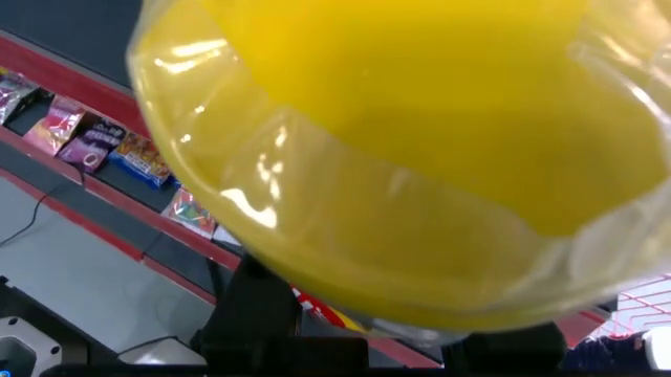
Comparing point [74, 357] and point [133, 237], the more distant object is point [133, 237].
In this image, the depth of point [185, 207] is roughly 73.5cm.
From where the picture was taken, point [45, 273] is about 114.6cm away.
